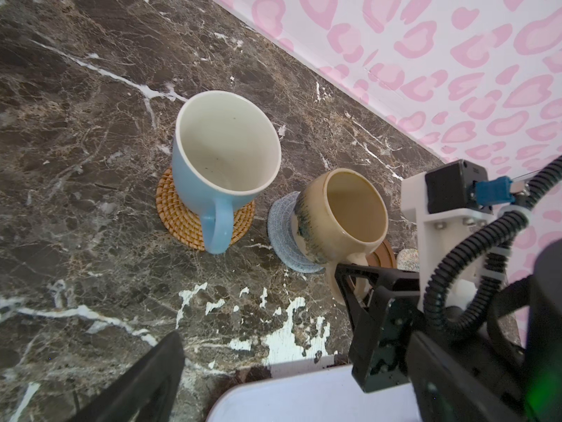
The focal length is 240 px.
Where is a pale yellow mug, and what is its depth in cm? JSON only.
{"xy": [321, 230], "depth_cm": 23.3}
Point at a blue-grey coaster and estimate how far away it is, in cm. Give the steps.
Location: (279, 233)
Endpoints: (279, 199), (302, 272)
Size in pixels = sqrt((302 - 279)^2 + (272 - 199)^2) = 77 px
Actual size: about 9.4 cm
Distance = focal length * actual size / size in pixels = 240 * 9.4 / 77 = 29.3 cm
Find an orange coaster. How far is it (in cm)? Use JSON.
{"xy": [181, 222], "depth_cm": 24.6}
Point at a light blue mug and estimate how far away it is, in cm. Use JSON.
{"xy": [219, 120], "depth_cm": 21.2}
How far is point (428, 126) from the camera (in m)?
0.567
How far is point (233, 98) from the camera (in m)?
0.197
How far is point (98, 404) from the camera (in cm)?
6.1
